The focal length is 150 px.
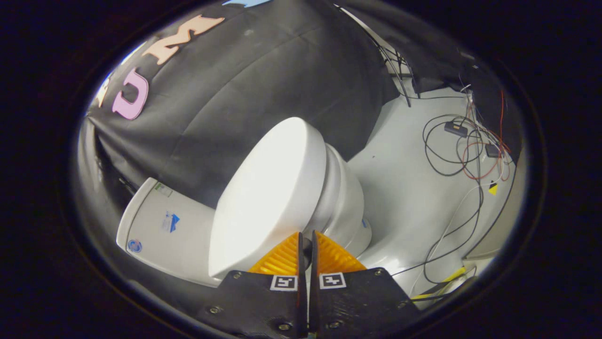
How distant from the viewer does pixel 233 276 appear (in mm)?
63

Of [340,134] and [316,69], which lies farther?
[340,134]

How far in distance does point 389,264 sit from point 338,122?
2.206 ft

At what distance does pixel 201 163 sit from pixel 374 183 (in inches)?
30.74

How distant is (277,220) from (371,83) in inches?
31.77

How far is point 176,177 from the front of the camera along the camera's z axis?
61.3cm

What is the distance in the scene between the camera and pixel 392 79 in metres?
0.640

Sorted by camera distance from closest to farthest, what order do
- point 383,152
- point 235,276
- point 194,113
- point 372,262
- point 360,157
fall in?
point 235,276 < point 372,262 < point 194,113 < point 383,152 < point 360,157

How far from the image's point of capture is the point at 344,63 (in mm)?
471

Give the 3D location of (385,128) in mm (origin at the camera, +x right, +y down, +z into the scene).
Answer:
(426, -284, 701)

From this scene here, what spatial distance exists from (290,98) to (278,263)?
608 mm

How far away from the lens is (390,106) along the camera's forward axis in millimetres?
756

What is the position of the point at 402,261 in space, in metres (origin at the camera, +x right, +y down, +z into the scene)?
(0.290, 0.290, 0.317)

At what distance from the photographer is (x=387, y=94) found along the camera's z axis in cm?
71.7

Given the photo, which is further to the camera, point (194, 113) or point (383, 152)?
point (383, 152)

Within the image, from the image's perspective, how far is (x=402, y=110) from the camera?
0.660 metres

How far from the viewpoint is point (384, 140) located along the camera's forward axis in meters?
0.666
